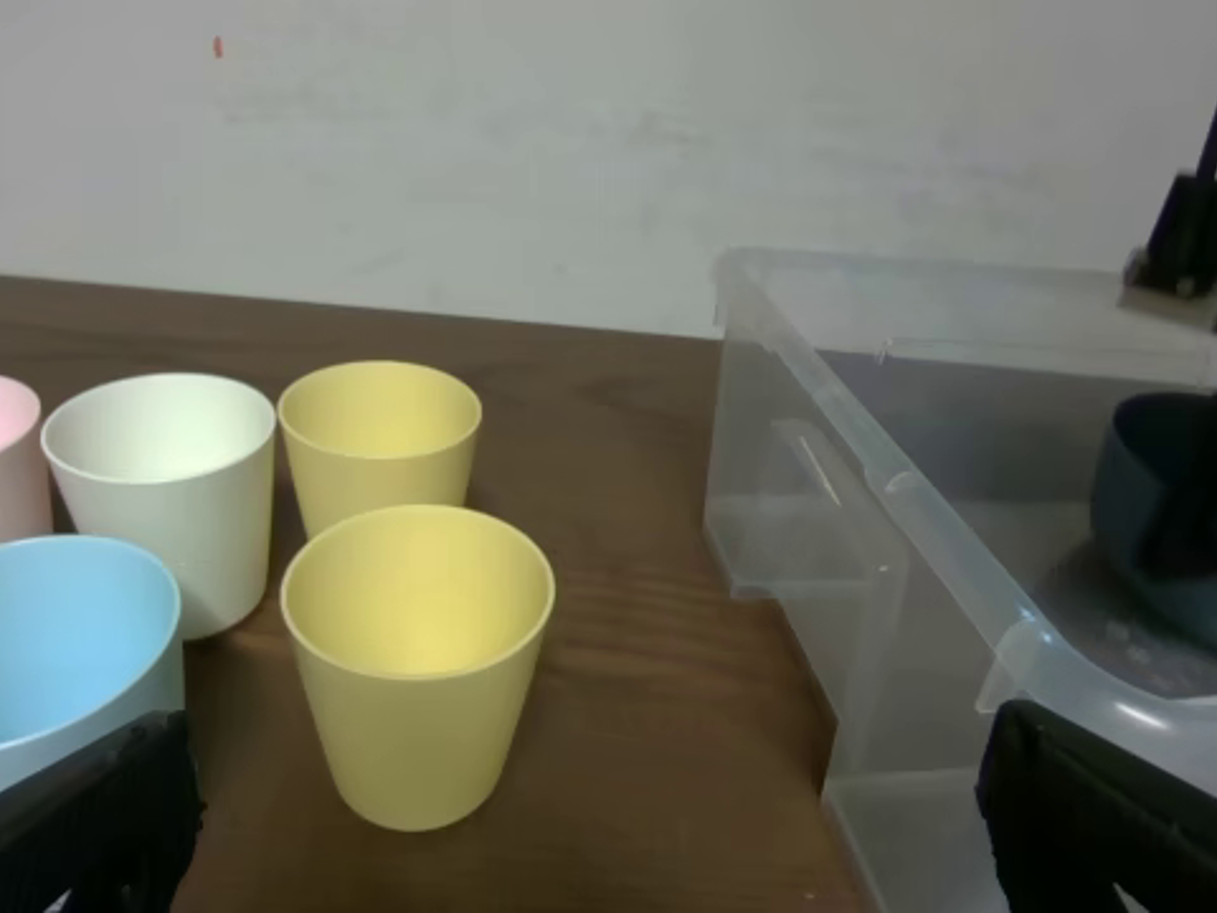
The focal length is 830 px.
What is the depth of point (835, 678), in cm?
31.2
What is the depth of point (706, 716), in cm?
31.5
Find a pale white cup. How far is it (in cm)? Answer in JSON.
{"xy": [158, 442], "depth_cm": 32.5}
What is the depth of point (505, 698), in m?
0.24
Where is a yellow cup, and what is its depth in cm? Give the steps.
Location: (419, 587)
Endpoints: (392, 508), (478, 803)
Apparent size = sqrt((478 - 392)^2 + (803 - 508)^2) = 307 px
Physical size ≈ 9.8 cm
Distance = focal length * physical size / apparent size = 830 * 9.8 / 307 = 26.5 cm
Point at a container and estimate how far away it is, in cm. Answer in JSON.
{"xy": [926, 379], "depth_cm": 40.8}
